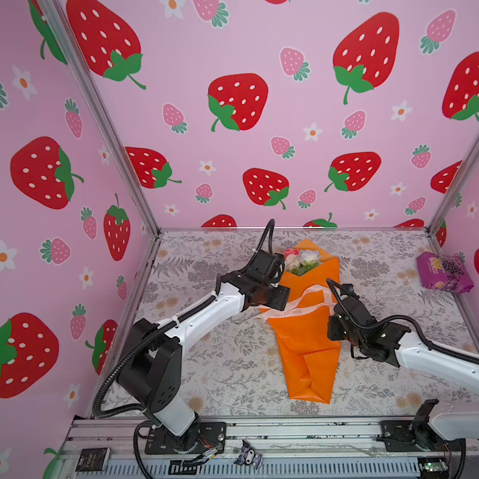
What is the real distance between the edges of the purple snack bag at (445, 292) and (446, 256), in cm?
13.1
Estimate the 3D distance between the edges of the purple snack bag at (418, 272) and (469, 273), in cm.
16.8
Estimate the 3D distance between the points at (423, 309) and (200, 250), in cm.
85.6
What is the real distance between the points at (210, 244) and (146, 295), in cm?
31.4
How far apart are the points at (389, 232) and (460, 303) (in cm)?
38.0
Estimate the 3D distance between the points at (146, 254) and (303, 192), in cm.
69.9
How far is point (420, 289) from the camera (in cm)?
105.4
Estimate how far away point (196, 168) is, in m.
1.057
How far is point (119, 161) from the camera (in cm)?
98.6
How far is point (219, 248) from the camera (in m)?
1.182
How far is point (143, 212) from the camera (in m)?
1.168
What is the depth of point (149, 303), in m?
1.016
